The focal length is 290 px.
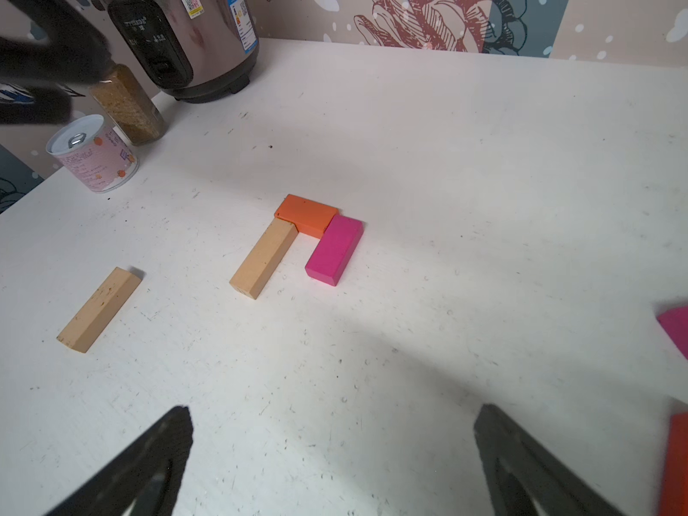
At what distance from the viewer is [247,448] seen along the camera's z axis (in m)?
0.197

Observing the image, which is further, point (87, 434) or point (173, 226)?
point (173, 226)

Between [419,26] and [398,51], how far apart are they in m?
0.055

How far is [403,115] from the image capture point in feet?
1.194

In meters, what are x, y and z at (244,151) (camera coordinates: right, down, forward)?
(-0.133, -0.133, 0.379)

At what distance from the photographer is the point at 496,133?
0.321m

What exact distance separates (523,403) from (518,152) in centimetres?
22.7

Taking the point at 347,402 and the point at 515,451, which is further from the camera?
the point at 347,402

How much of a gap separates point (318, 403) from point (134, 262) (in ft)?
0.817

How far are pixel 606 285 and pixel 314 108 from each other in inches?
14.48

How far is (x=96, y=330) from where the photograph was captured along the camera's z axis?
0.260 metres

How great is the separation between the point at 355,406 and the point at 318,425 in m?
0.028

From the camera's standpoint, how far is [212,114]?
0.445 meters

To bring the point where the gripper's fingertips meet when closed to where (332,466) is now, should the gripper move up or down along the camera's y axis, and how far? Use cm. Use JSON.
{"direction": "down", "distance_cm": 7.4}

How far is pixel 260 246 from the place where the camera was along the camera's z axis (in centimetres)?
27.0

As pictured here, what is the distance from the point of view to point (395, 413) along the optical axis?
19.5 centimetres

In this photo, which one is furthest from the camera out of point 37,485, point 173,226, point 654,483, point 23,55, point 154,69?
point 154,69

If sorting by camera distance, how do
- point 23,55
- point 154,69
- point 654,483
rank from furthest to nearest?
point 154,69 → point 654,483 → point 23,55

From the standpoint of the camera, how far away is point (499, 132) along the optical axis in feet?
1.050

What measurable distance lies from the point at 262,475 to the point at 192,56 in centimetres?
47.5

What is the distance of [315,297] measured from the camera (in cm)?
25.0

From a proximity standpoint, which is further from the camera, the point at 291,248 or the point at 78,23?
the point at 291,248

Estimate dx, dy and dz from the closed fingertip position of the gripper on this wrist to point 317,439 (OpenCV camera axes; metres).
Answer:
(-0.015, 0.063, 0.098)

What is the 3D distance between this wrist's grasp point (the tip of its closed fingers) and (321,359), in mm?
128

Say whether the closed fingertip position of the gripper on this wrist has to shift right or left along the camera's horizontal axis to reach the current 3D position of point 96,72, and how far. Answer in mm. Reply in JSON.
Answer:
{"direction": "left", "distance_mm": 77}

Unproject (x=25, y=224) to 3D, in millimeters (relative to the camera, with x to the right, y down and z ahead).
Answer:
(-433, -42, 375)

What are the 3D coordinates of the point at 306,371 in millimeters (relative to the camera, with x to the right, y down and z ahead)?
(-29, 80, 218)
